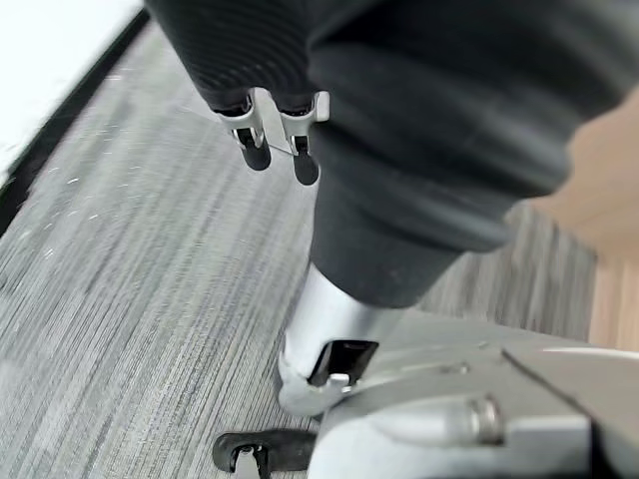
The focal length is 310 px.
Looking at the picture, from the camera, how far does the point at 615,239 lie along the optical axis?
62.7cm

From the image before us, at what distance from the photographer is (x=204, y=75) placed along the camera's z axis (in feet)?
0.330

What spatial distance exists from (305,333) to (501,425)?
49 mm

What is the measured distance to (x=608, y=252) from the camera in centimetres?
66.4

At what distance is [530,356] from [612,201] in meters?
0.679

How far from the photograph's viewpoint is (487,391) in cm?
8.2

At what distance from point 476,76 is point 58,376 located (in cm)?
71.1

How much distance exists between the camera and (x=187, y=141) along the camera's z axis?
0.664 meters

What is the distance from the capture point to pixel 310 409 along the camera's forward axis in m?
0.104

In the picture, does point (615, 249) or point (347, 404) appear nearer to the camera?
point (347, 404)

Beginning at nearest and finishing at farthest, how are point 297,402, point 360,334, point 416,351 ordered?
point 360,334, point 297,402, point 416,351

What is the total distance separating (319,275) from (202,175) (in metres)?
0.652

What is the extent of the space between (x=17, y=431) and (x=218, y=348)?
1.087ft

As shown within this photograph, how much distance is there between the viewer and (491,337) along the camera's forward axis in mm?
147

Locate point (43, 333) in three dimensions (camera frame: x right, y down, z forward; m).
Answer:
(-0.486, 0.133, 0.537)

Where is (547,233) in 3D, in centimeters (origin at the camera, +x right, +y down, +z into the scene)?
(51.8, -5.5, 73.1)

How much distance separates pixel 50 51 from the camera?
549 millimetres

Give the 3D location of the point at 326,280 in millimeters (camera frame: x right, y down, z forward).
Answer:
(0, 6, 74)

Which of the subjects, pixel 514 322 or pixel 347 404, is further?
pixel 514 322

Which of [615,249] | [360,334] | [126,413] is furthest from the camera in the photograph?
[615,249]

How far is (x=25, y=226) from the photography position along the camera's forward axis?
57.5 cm

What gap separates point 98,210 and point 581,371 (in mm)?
734

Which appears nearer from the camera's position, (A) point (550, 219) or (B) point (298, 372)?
(B) point (298, 372)
